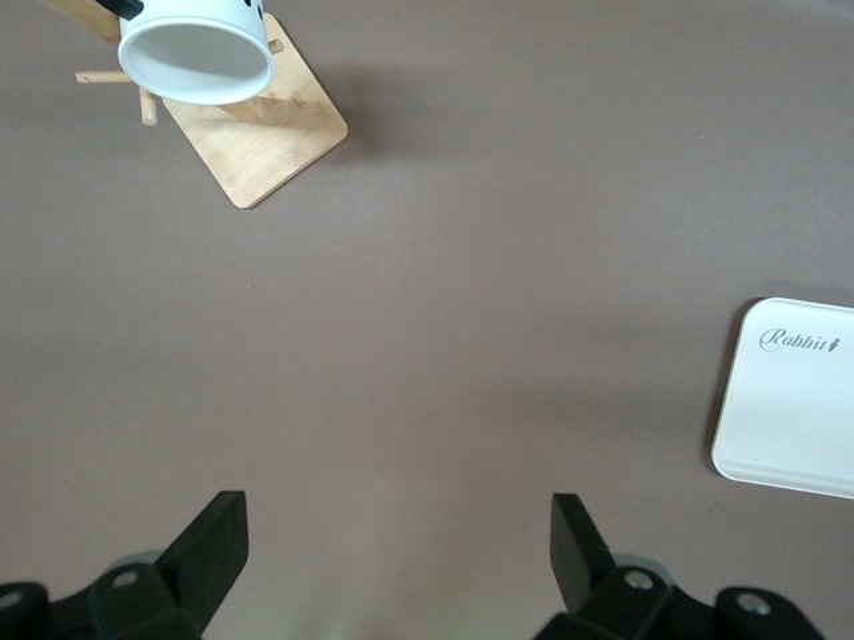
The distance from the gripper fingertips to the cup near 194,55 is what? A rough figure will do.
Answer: 14in
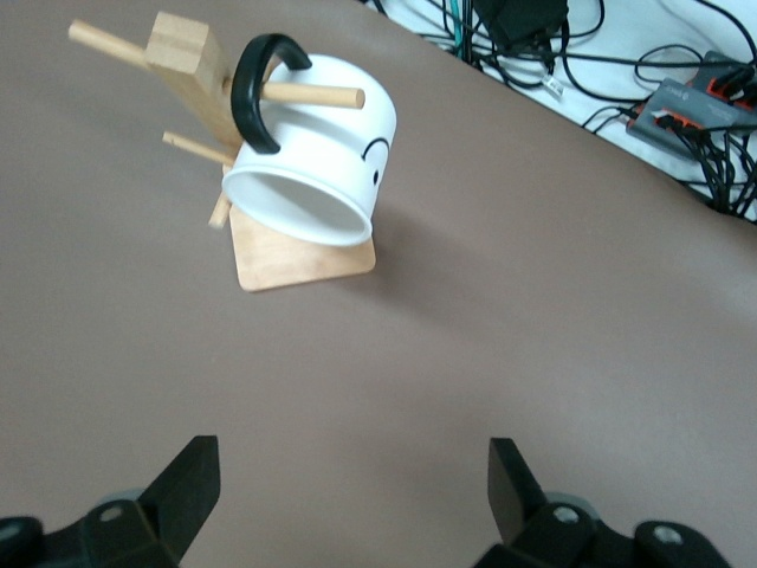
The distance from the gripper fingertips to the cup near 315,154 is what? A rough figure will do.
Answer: 6in
